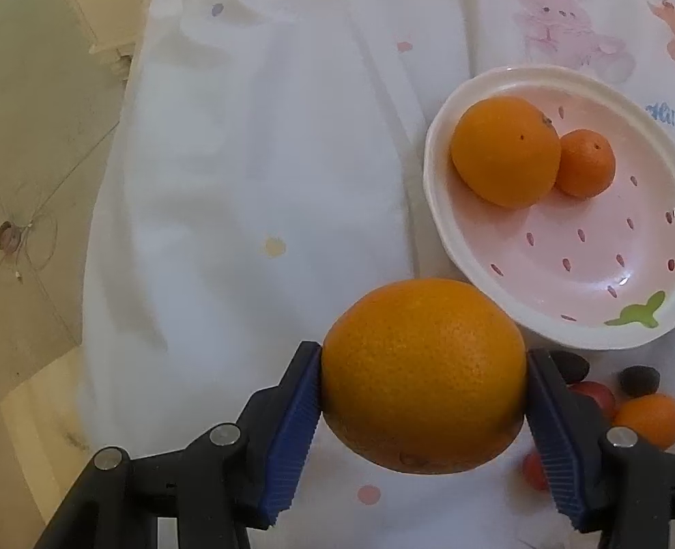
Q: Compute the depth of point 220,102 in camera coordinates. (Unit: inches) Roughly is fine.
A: about 9in
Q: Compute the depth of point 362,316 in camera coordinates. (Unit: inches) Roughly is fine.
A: about 4in
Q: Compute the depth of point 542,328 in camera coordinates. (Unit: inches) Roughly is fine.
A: about 7in
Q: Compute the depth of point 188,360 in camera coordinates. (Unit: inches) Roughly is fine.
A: about 8in
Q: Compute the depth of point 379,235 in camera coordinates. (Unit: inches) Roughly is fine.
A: about 9in
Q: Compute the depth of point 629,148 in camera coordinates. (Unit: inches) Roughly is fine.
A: about 9in
